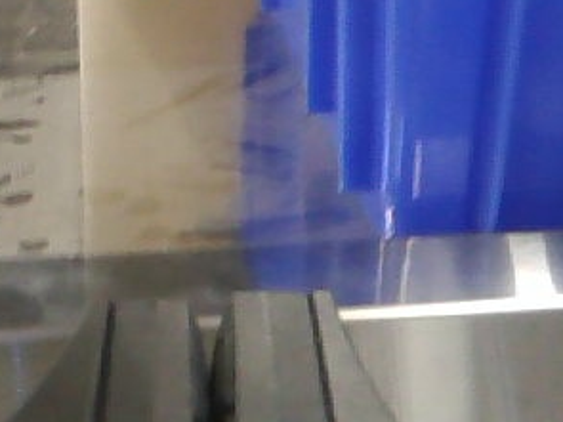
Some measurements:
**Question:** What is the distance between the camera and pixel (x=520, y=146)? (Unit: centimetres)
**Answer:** Somewhere near 28cm.

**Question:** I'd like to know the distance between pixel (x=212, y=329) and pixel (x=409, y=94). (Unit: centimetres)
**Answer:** Looks like 9cm.

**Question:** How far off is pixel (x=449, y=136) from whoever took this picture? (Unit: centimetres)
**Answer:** Its depth is about 28cm.

